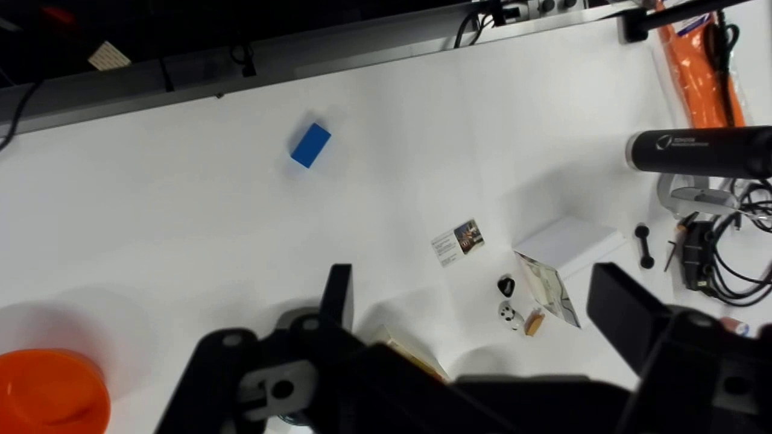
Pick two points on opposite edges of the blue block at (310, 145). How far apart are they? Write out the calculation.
True span ~ 5.9 cm
Edges: (299, 162), (322, 128)
Span in the image = sqrt((322 - 299)**2 + (162 - 128)**2) = 41 px
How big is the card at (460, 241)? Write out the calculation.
True span ~ 8.3 cm
Edges: (436, 254), (480, 232)
Span in the image = sqrt((480 - 436)**2 + (254 - 232)**2) = 49 px
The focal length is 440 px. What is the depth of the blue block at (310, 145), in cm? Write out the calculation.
Depth = focal length * true span / span in the image = 440 * 5.9 / 41 = 63.3 cm
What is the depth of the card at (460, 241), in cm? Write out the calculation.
Depth = focal length * true span / span in the image = 440 * 8.3 / 49 = 74.5 cm
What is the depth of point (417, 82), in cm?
67.2
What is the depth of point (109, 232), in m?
0.621
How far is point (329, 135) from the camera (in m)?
0.644
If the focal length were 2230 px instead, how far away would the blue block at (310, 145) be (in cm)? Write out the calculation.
Depth = focal length * true span / span in the image = 2230 * 5.9 / 41 = 320.9 cm
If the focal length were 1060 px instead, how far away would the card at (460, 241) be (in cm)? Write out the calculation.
Depth = focal length * true span / span in the image = 1060 * 8.3 / 49 = 179.6 cm
